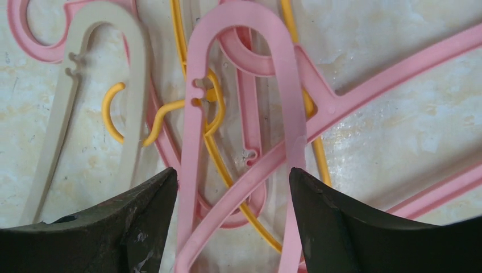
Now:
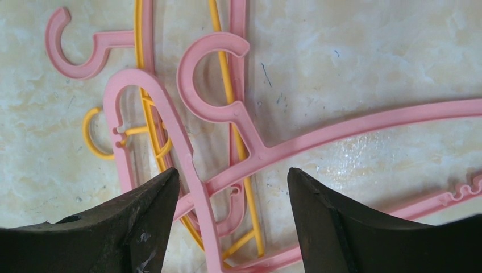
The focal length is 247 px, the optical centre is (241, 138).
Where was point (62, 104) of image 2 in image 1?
[5, 88]
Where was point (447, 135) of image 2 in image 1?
[442, 81]
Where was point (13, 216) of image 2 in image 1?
out of view
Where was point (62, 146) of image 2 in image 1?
[12, 137]
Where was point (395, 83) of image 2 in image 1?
[378, 25]
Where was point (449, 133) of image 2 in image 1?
[443, 78]
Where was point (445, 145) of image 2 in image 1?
[440, 93]
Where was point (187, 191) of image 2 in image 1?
hidden
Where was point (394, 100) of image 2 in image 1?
[378, 45]
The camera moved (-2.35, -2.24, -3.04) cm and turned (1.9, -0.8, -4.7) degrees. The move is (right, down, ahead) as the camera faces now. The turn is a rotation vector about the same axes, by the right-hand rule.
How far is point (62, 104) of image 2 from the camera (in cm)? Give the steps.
Match in image 1: (5, 88)
Lens distortion: small
Without the rotation = (5, 88) rotated by (-1.9, 0.8, 4.7) degrees = (18, 78)
Parallax in x = 18 − 62 = -44 px
Pixels from centre = 18 − 241 = -223 px
Depth = (focal length × move right − pixels from centre × move ahead) ÷ parallax = (247 × (-2.35) − (-223) × (-3.04)) ÷ (-44) = (-580.45 − 677.92) ÷ (-44) = -1258.37 ÷ (-44) = 28.6 cm
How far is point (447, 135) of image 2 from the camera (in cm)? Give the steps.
Match in image 1: (442, 81)
Lens distortion: small
Without the rotation = (442, 81) rotated by (-1.9, 0.8, 4.7) degrees = (450, 106)
Parallax in y = 106 − 135 = -29 px
Pixels from centre = 106 − 138 = -32 px
Depth = (focal length × move down − pixels from centre × move ahead) ÷ parallax = (247 × (-2.24) − (-32) × (-3.04)) ÷ (-29) = (-553.28 − 97.28) ÷ (-29) = -650.56 ÷ (-29) = 22.4 cm
